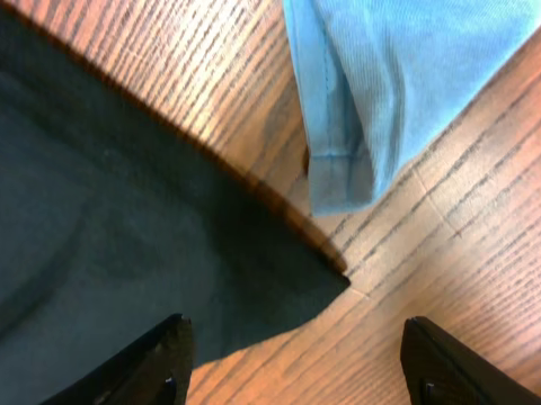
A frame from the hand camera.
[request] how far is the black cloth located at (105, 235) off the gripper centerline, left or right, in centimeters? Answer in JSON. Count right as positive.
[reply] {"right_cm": -7.8}
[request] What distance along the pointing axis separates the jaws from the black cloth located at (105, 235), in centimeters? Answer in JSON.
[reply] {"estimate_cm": 5.6}
